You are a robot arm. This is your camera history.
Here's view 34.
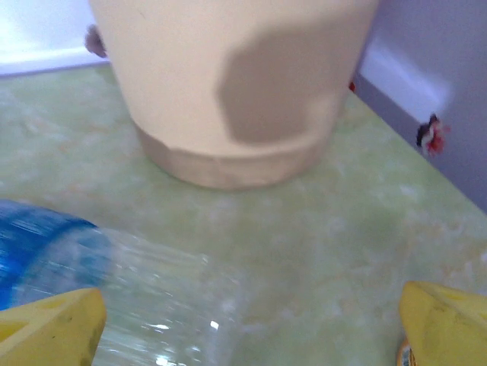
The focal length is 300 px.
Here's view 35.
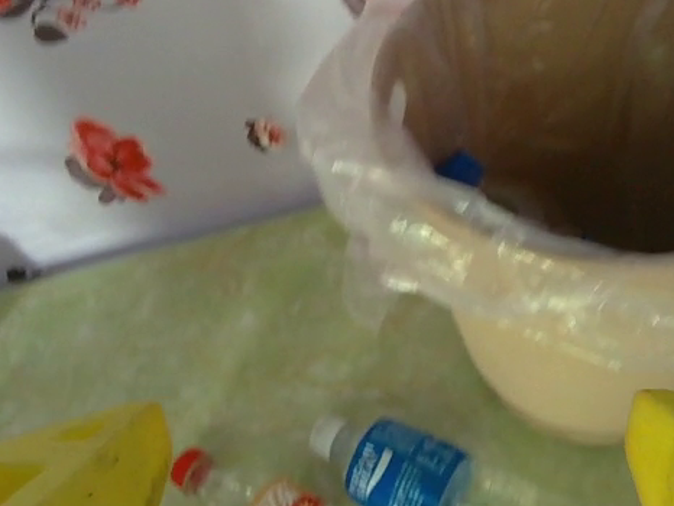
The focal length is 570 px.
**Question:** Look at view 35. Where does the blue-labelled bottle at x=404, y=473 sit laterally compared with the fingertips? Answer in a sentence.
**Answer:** With respect to the gripper tips, the lateral displacement of the blue-labelled bottle at x=404, y=473 is 1.0 cm right.

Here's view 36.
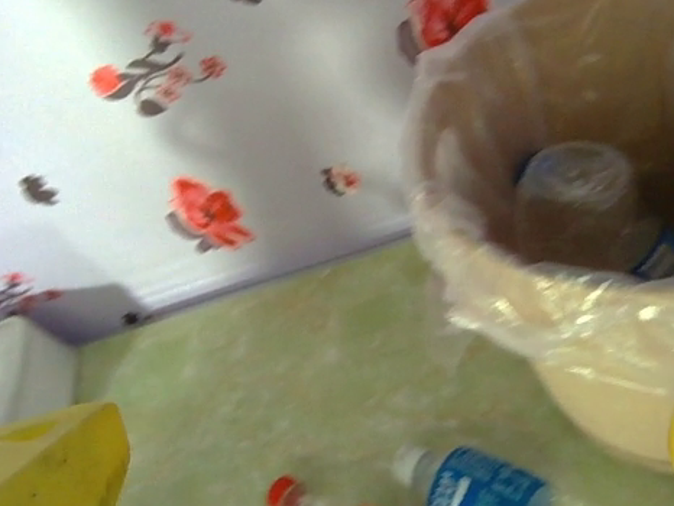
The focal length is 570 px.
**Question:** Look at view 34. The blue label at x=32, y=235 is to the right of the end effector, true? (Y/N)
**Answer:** N.

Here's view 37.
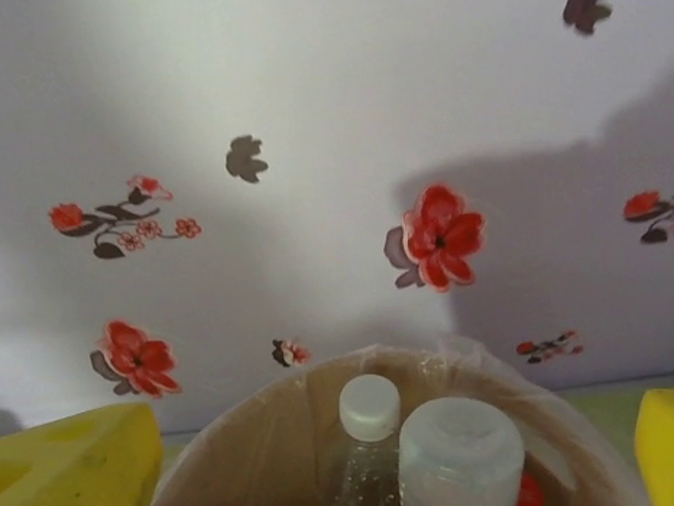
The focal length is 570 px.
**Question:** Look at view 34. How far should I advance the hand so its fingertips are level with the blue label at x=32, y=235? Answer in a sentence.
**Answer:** Only counting the approach direction, the blue label at x=32, y=235 is forward of the fingertip plane by 5.2 cm.

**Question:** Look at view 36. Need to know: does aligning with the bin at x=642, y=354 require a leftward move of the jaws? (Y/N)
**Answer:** N.

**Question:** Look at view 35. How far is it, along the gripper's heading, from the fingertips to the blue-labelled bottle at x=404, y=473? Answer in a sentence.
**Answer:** For the fingertips to be even with the blue-labelled bottle at x=404, y=473, the arm must advance 19.5 cm.

